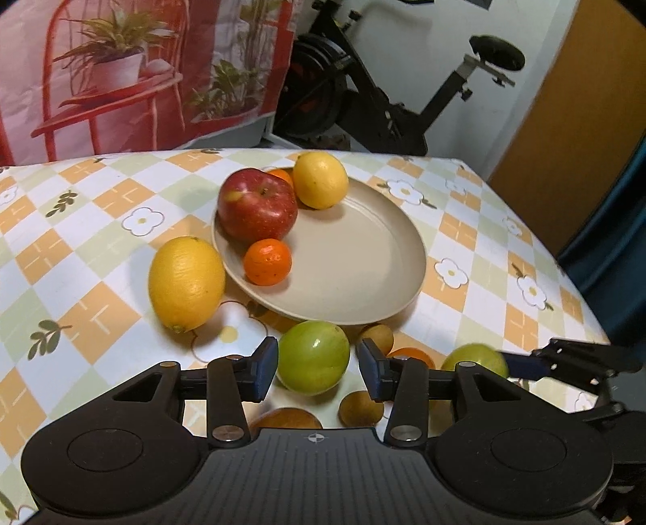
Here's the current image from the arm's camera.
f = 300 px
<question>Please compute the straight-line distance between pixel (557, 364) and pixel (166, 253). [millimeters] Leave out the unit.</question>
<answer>279</answer>
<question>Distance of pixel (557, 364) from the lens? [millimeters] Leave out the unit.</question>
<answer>156</answer>
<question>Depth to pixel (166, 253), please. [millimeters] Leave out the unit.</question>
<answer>176</answer>
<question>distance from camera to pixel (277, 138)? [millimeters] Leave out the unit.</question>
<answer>1266</answer>
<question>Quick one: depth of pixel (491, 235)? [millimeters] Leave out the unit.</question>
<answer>379</answer>
